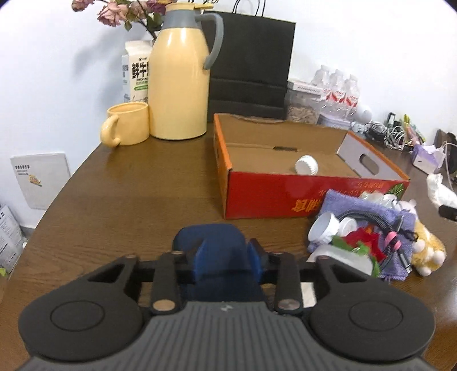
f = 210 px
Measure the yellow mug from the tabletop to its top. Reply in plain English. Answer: I'd say 77 mm.
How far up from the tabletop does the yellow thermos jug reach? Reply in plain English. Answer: I'd say 292 mm.
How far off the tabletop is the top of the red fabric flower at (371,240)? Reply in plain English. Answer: It reaches 64 mm.
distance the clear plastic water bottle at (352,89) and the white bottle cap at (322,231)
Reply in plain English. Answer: Approximately 666 mm.
